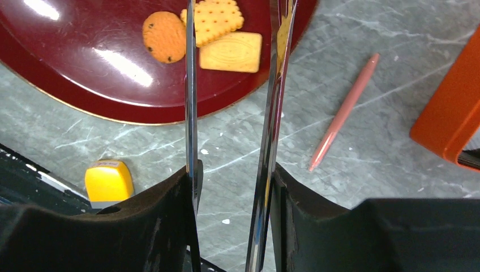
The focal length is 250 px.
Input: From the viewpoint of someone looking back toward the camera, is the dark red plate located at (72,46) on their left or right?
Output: right
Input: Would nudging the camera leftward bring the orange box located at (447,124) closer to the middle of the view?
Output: no
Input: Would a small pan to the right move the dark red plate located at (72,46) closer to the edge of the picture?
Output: yes
